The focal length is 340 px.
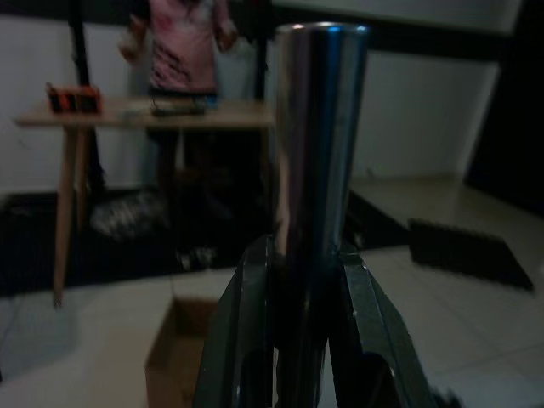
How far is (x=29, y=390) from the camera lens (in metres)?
0.885

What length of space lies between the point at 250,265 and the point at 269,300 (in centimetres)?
1.1

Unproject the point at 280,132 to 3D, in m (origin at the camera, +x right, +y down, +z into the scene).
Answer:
(0.002, -0.015, 0.070)

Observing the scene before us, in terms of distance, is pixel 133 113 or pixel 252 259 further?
pixel 133 113

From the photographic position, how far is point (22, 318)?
1092 mm

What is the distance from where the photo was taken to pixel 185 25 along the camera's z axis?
1.429 metres

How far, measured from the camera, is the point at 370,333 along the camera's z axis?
6.5 centimetres

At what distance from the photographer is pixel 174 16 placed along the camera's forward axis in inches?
55.61

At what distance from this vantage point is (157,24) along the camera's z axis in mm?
1443

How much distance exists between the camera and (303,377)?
3.62 inches

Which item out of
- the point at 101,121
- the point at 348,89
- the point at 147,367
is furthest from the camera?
the point at 101,121

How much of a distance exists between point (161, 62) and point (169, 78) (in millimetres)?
78

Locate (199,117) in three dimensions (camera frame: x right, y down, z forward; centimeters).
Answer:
(-24.3, -29.5, 114.5)

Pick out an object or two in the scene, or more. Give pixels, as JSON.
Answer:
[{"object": "dustpan handle", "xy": [316, 152]}]

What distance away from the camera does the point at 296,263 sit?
7.7 cm

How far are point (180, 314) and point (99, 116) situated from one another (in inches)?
26.16

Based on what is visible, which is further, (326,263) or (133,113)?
(133,113)

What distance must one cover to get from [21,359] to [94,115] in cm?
74.0
